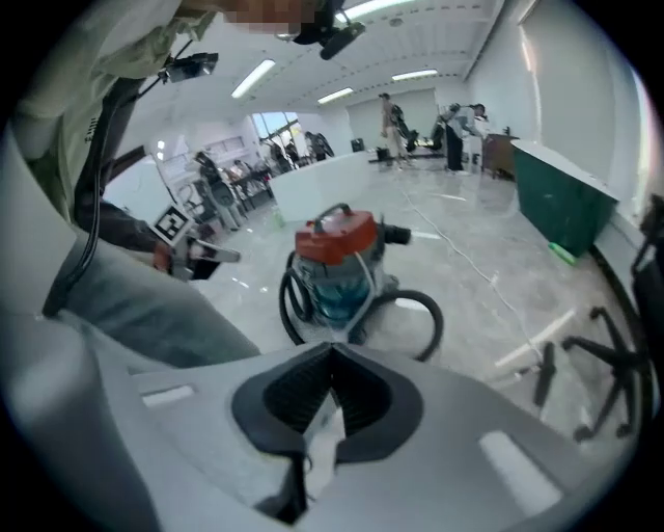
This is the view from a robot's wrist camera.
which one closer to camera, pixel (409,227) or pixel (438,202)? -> It's pixel (409,227).
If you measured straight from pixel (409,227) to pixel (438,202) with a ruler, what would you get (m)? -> Best guess: 0.72 m.
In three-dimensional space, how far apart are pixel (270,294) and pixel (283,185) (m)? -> The distance is about 1.23 m.
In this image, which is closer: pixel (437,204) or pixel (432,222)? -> Pixel (432,222) is closer to the camera.
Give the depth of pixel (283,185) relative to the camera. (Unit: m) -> 1.59 m from the camera.
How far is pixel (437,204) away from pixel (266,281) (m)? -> Looks like 1.90 m.
